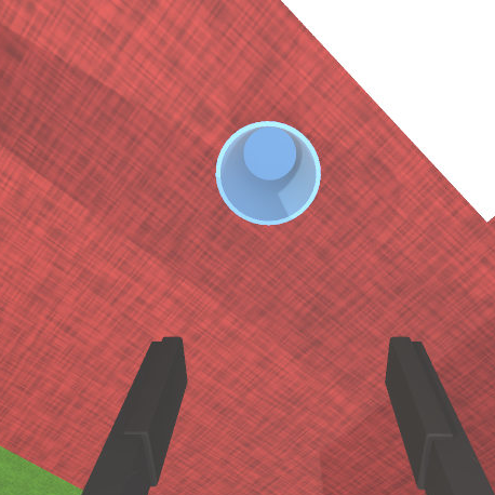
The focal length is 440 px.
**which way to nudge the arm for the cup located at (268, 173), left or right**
left

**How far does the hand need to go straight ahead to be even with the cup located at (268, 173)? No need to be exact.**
around 24 centimeters

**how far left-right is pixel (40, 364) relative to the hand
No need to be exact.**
25 centimeters left

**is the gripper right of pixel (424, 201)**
no

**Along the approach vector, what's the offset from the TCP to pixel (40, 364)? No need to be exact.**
around 24 centimeters

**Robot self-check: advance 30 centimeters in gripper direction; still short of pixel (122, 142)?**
no

